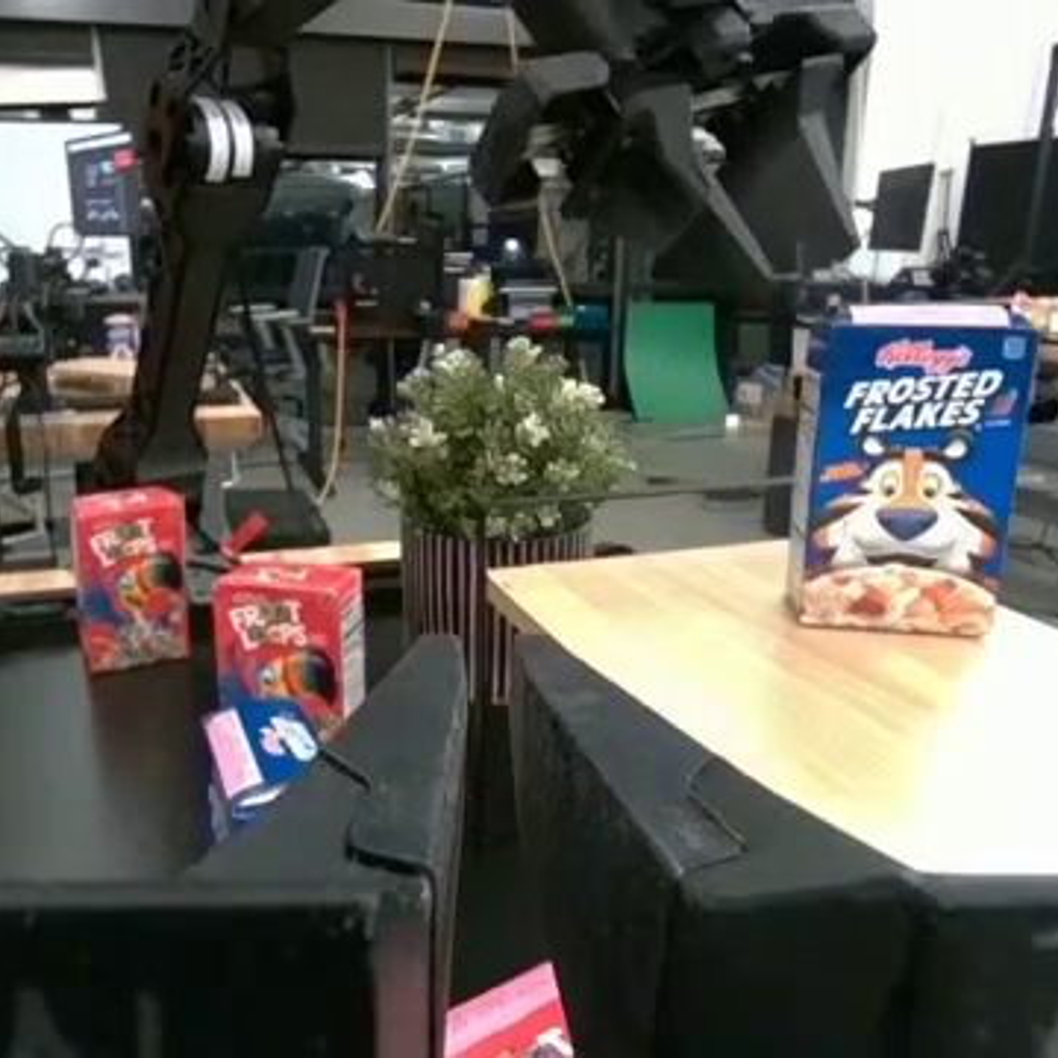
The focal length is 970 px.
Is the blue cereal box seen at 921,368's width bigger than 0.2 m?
no
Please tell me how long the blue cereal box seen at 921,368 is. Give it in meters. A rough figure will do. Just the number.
0.13
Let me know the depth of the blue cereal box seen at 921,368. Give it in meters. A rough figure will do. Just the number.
0.37
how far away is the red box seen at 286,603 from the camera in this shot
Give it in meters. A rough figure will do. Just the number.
0.51
